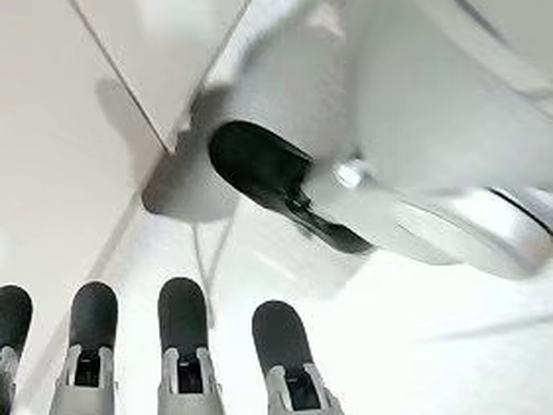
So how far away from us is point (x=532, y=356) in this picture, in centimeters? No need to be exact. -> approximately 57 centimeters
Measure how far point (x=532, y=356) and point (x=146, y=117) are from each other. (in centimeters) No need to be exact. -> approximately 36 centimeters
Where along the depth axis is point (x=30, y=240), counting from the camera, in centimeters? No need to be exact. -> approximately 38 centimeters
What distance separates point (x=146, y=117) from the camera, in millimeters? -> approximately 482 millimeters
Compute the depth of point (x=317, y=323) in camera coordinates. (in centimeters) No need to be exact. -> approximately 55 centimeters
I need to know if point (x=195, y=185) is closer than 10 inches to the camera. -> no
